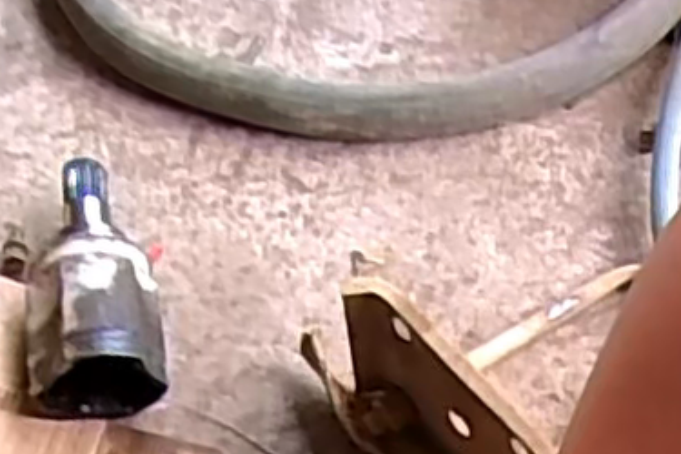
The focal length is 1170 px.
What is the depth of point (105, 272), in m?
0.66
